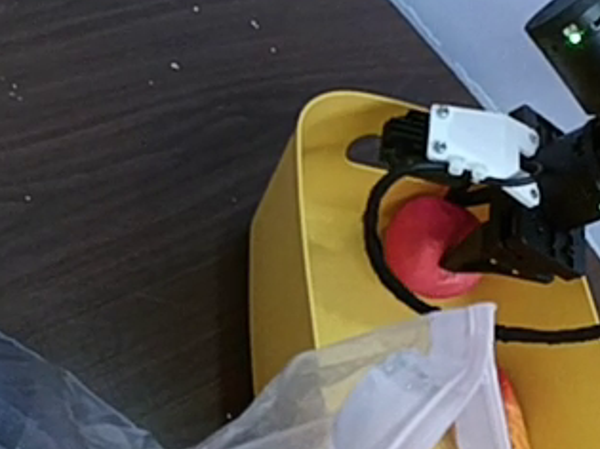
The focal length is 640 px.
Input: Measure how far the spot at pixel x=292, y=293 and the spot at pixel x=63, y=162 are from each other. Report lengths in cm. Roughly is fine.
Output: 20 cm
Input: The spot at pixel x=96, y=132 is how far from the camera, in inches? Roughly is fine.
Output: 18 in
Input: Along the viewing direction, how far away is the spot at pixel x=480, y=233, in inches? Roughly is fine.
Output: 15 in
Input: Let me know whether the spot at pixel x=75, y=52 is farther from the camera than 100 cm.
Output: no
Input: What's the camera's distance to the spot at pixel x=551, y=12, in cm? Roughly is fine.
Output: 30 cm
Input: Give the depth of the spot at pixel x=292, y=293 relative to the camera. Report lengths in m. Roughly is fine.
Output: 0.33 m
